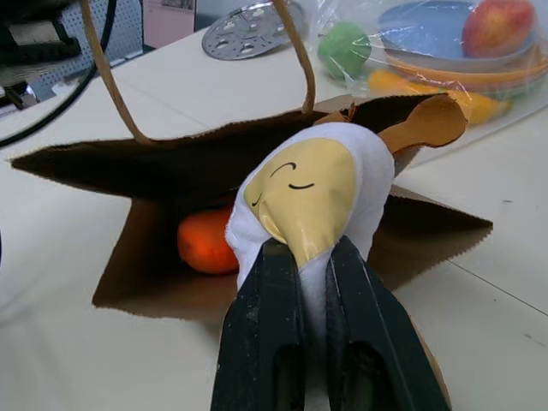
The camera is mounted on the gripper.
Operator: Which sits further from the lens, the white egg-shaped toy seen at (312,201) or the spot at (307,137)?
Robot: spot at (307,137)
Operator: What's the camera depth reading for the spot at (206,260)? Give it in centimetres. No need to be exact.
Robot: 22
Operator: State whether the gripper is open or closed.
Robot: Closed on a plush toy
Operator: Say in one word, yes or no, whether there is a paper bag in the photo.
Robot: Yes
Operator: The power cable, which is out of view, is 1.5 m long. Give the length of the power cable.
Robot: 1.5 m
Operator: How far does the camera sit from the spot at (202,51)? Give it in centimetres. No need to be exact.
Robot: 66
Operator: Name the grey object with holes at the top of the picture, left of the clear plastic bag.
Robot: A perforated metal disc
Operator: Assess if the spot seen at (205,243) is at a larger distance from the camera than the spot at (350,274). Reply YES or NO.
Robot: YES.
